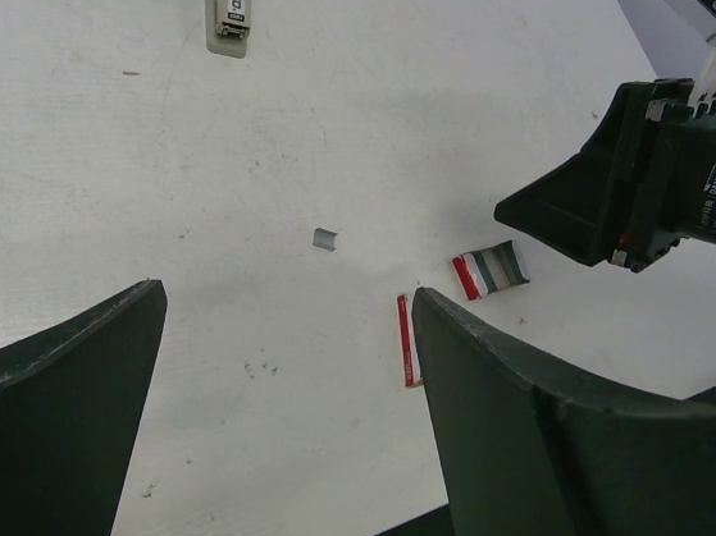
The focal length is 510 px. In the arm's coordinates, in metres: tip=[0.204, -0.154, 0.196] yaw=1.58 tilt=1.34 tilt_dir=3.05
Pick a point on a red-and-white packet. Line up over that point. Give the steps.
Red-and-white packet: pixel (489, 271)
Spot straight below the gripper: (175, 383)
Error right in the picture ≈ 0.248 m
Error up in the picture ≈ 0.108 m
Picture right, in the arm's axes = (cos(yaw), sin(yaw)) = (cos(1.58), sin(1.58)) = (-0.009, 1.000)
Picture up, in the arm's axes = (-sin(yaw), cos(yaw)) = (-1.000, -0.009)
Move = error right * picture right + error up * picture up = 0.248 * (-0.009, 1.000) + 0.108 * (-1.000, -0.009) = (-0.110, 0.247) m
Goal = tip + move = (0.204, -0.154) + (-0.110, 0.247) = (0.094, 0.093) m
Distance to move = sqrt((-0.110)^2 + 0.247^2) = 0.270 m
Lined up already (within 0.02 m)? 0.270 >= 0.02, so no
